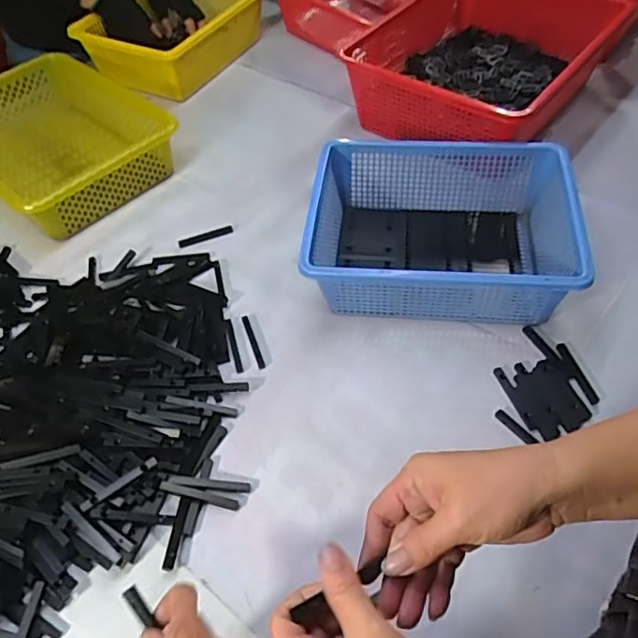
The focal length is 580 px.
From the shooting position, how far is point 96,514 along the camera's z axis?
52.8cm

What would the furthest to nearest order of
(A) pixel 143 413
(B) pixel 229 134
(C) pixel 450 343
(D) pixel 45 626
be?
(B) pixel 229 134, (C) pixel 450 343, (A) pixel 143 413, (D) pixel 45 626

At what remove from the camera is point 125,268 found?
765 millimetres

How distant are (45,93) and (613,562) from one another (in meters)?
1.08

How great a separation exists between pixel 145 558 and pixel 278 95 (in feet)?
2.69

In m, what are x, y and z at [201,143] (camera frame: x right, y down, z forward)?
(-0.200, -0.299, 0.983)

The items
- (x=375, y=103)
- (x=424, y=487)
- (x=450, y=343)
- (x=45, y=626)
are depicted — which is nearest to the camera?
(x=424, y=487)

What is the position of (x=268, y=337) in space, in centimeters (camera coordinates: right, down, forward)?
(-6.0, 2.2, 68.8)

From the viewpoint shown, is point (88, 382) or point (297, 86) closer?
point (88, 382)

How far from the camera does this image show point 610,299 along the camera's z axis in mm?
704

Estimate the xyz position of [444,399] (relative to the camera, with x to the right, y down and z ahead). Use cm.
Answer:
(13.5, 8.7, 61.8)

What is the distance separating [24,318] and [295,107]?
59.4cm

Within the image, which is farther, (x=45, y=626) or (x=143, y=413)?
(x=143, y=413)

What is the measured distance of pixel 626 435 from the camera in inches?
13.10

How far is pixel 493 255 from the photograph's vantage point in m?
0.75

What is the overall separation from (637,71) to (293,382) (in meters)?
0.97

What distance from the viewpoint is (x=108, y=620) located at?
1.656ft

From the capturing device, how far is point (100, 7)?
106.0 centimetres

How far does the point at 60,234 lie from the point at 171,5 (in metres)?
0.61

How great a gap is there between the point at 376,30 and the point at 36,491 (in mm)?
863

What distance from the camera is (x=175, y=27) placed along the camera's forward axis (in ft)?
3.76

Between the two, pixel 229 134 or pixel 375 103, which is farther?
pixel 229 134

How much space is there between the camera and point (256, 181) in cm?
90.2
